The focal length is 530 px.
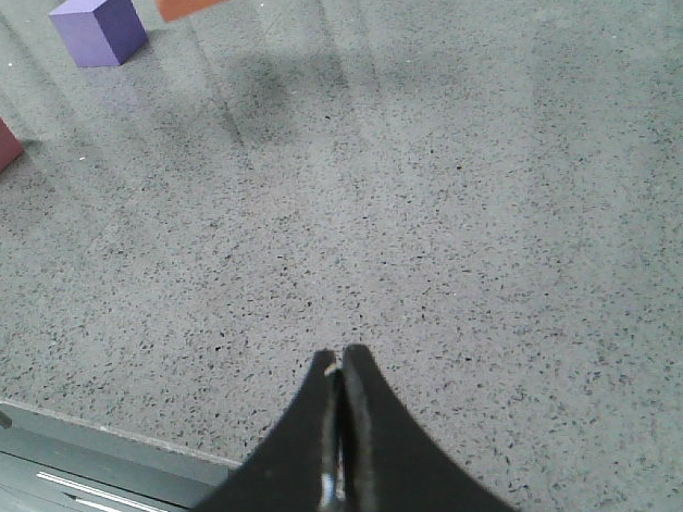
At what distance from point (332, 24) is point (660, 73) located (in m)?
0.306

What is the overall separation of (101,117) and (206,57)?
0.405 feet

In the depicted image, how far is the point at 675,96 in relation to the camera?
36.2 centimetres

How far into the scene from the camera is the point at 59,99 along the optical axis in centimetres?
54.5

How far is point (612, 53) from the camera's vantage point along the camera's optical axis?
1.344 ft

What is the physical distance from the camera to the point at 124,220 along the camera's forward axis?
15.21 inches

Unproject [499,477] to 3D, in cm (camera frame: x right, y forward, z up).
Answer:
(6.4, 22.0, -8.9)

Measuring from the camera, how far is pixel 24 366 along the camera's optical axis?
310mm

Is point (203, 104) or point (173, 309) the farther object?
point (203, 104)

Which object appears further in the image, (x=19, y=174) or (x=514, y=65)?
(x=19, y=174)

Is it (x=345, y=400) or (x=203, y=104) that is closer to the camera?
(x=345, y=400)

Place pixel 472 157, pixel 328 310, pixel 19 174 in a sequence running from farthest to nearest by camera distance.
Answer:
1. pixel 19 174
2. pixel 472 157
3. pixel 328 310

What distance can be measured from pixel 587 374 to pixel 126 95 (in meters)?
0.475

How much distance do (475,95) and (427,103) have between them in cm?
3.6

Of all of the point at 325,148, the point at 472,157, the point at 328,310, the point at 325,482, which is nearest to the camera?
the point at 325,482

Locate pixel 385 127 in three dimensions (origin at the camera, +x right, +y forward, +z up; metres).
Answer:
(0.033, 0.402, 0.097)

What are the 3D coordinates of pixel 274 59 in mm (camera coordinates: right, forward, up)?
(-65, 516, 191)

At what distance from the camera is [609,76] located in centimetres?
39.1

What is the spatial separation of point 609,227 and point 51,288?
342 millimetres

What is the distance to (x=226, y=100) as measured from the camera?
479 mm

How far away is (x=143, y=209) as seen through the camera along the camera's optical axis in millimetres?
391

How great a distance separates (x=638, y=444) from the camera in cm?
21.8

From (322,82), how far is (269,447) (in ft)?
1.414
